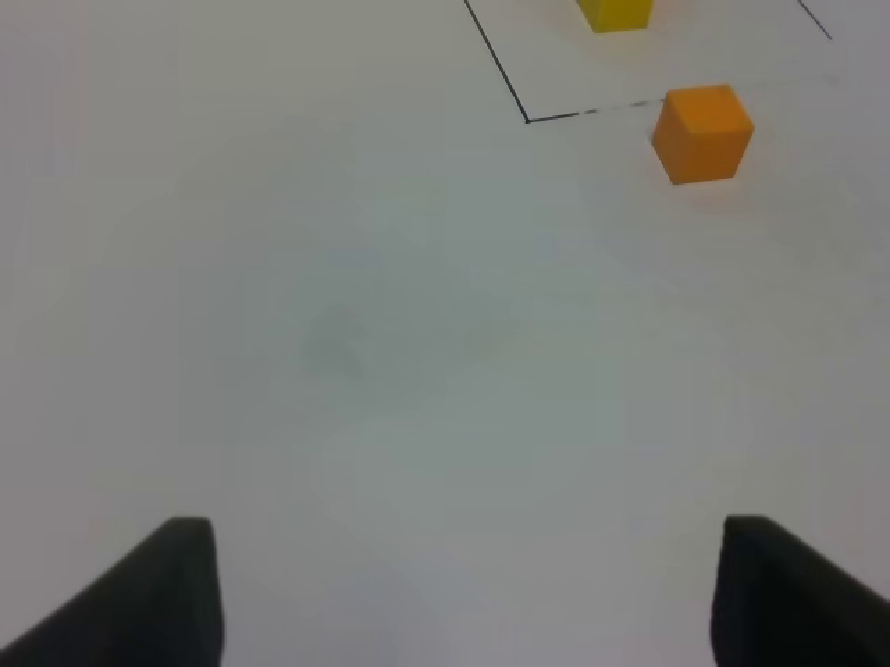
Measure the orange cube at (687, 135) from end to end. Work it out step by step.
True size: about 6.4 cm
Edge pixels: (651, 139), (753, 128)
Apparent size = sqrt((753 - 651)^2 + (139 - 128)^2) = 103 px
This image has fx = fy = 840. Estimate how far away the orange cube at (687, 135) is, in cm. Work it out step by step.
Depth = focal length * true size / apparent size = 840 * 6.4 / 103 = 52.2 cm
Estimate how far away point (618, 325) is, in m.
0.45
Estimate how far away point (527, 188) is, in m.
0.51
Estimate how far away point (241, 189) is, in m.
0.51
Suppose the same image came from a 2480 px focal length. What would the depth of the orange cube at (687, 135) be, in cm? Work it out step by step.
Depth = focal length * true size / apparent size = 2480 * 6.4 / 103 = 154.1 cm
